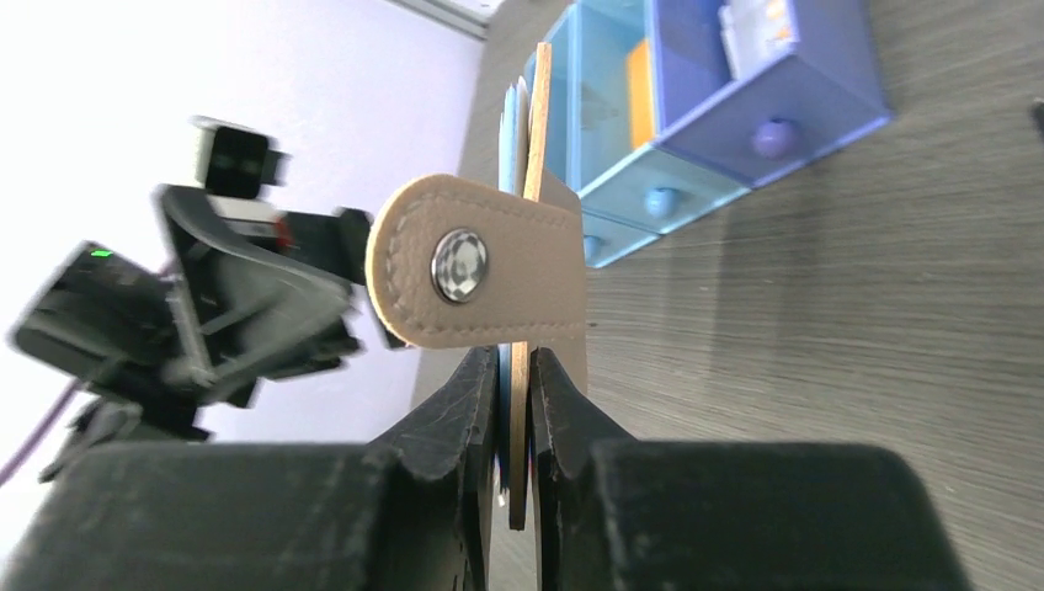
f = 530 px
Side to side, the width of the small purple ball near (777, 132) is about 20mm.
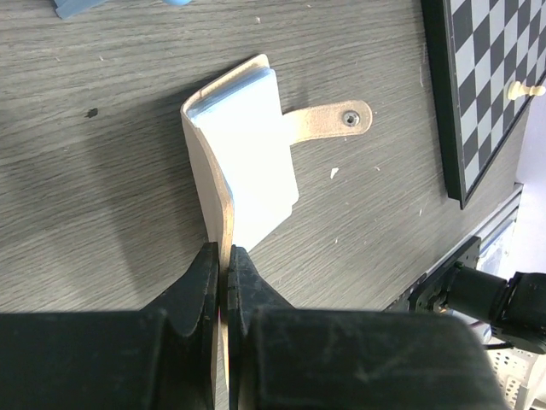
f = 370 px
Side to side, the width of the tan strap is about 21mm.
